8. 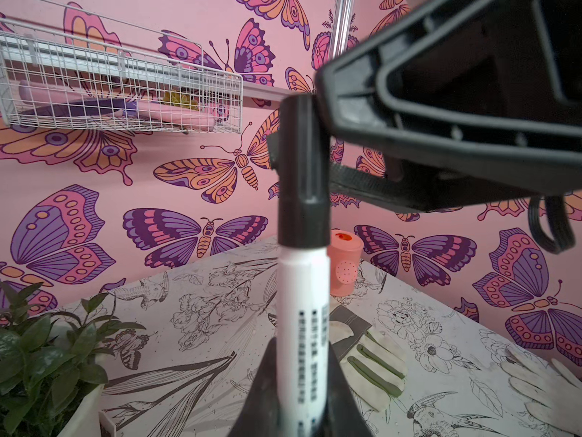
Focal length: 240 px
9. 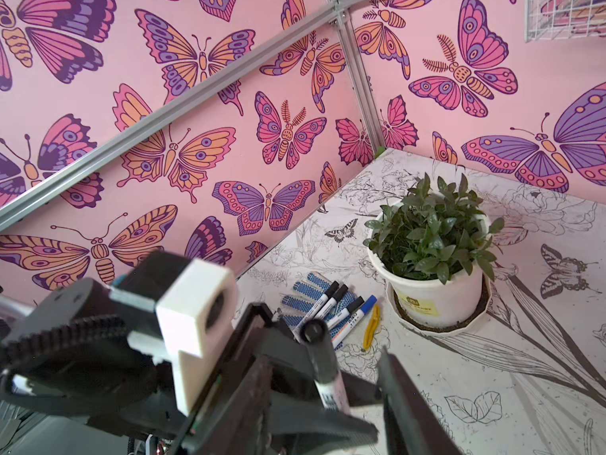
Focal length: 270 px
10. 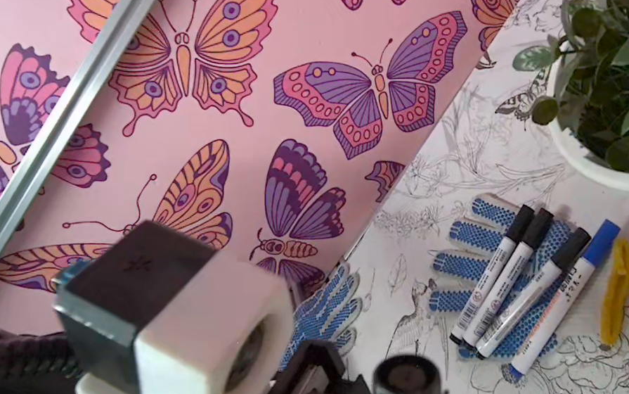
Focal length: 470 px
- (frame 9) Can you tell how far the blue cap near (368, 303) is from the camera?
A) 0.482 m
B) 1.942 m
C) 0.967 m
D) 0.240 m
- A
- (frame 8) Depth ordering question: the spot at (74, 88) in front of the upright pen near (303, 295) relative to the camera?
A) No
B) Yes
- A
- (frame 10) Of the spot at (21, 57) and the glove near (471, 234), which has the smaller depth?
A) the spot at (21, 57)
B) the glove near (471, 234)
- B
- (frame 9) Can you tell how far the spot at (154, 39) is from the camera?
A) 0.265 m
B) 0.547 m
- B
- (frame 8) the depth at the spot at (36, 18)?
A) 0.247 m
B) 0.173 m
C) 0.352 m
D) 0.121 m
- C
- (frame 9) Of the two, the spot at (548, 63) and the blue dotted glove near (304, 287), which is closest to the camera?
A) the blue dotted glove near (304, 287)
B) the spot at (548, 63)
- B
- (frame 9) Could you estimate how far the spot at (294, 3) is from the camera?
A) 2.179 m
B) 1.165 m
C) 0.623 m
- C
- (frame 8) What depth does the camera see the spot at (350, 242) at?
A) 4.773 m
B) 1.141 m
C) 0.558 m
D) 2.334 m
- C
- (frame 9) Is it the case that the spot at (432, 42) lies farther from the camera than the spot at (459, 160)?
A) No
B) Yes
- A
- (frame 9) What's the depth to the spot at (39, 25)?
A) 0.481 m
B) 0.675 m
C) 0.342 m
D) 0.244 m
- A
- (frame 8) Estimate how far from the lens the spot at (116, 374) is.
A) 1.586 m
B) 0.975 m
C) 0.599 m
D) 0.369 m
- D
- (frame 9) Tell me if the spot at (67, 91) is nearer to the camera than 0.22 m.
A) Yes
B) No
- B
